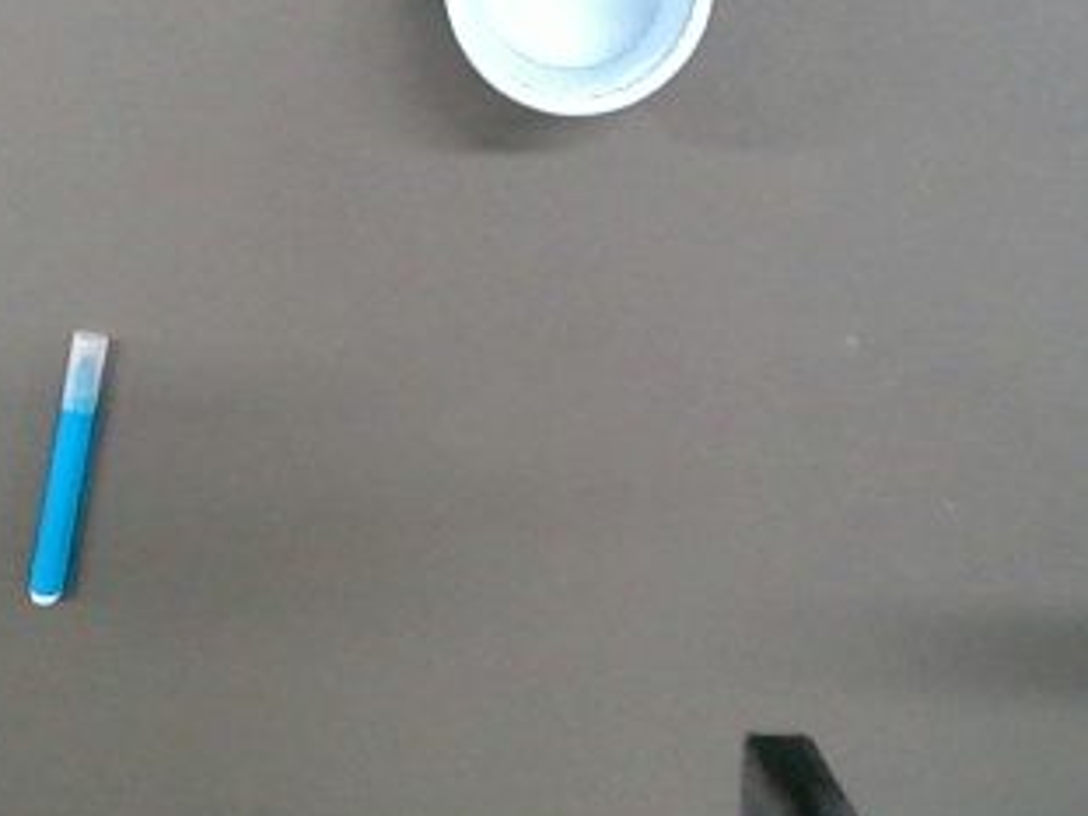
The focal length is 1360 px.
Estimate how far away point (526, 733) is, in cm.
63.6
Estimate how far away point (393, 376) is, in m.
0.604
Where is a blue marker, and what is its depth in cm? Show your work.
Position in the image: (85, 372)
Opposite edges: (44, 605), (93, 333)
Size in the image = √((93 − 44)² + (605 − 333)²) = 276 px
True size ≈ 13.3 cm
Depth = focal length × true size ÷ size in the image = 1360 × 13.3 ÷ 276 = 65.5 cm
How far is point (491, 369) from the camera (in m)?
0.598
